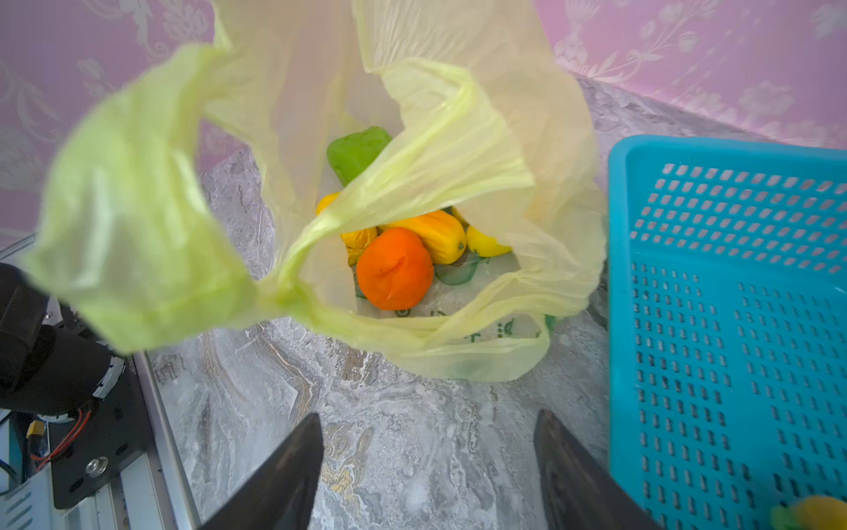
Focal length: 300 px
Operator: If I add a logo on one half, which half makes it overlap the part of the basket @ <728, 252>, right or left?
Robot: right
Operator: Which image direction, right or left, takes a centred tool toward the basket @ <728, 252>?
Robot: right
